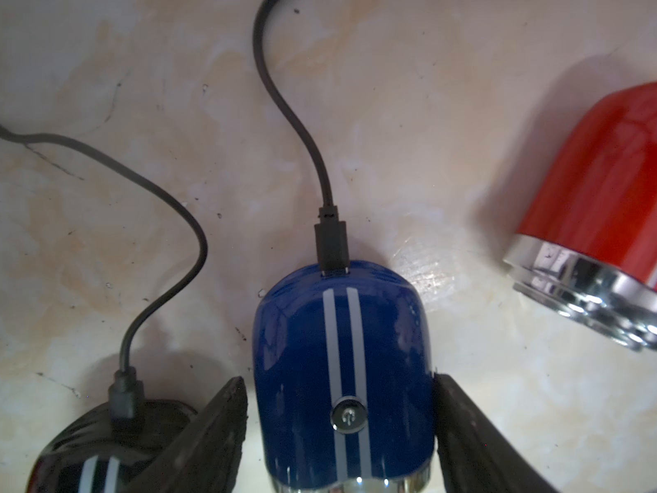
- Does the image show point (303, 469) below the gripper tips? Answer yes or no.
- Yes.
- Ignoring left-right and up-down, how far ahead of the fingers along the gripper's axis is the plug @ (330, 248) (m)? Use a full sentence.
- Moving straight along its axis, the tool tip reaches the level of the plug @ (330, 248) after 0.013 meters.
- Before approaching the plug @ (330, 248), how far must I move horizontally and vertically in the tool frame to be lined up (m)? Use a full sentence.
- Aligning the claw with the plug @ (330, 248) in the gripper frame takes 0.001 meters left and 0.047 meters up.
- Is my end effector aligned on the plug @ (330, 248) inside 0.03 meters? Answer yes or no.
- No.
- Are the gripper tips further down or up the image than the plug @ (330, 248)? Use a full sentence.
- In the image, the gripper tips appear further down.
